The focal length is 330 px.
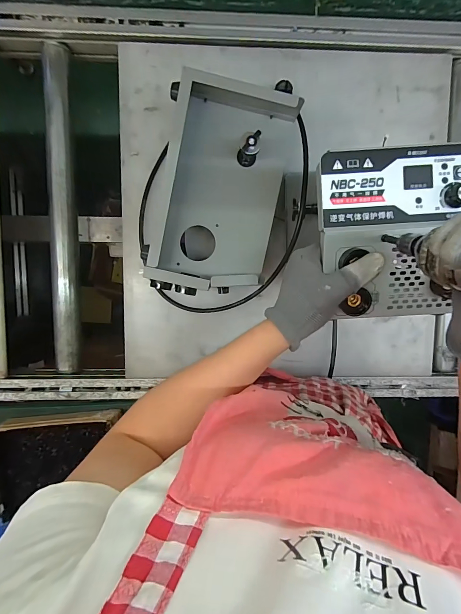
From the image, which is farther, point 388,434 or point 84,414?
point 84,414

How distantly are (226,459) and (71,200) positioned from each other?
55.0 centimetres

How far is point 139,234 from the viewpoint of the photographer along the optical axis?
0.57 metres

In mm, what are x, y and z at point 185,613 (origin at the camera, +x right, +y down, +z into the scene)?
(-21, 145, 154)

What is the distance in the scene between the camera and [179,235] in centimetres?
50.2

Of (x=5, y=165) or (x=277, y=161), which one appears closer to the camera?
(x=277, y=161)

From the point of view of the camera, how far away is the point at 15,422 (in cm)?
56.3

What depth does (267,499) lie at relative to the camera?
206 mm

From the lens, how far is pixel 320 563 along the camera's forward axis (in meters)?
0.17

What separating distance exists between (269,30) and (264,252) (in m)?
0.41

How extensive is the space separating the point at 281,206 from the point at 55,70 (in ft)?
1.52

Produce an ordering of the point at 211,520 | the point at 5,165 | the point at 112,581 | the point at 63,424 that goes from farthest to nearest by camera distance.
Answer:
the point at 5,165
the point at 63,424
the point at 211,520
the point at 112,581

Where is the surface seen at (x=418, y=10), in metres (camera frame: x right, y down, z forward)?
(0.326, -0.515, 0.566)

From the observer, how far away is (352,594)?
0.553ft

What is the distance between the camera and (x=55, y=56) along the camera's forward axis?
570 millimetres

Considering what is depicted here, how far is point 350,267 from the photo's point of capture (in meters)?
0.30

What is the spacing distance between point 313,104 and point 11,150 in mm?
1043

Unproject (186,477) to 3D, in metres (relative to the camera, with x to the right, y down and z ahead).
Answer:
(-0.028, 0.111, 0.212)

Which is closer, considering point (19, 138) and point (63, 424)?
point (63, 424)

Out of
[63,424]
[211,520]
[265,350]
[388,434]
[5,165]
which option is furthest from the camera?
[5,165]

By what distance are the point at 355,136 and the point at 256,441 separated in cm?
54.1

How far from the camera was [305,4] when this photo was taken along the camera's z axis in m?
0.56

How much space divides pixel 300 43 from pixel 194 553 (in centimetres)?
73.7
